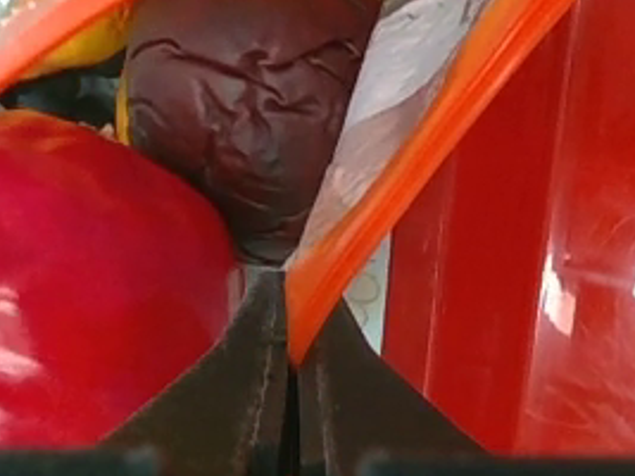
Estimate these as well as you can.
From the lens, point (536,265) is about 26.9 cm away.
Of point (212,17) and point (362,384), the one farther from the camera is point (212,17).
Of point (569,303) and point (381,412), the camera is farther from point (569,303).
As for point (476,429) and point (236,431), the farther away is point (476,429).
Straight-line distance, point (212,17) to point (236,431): 10.0 cm.
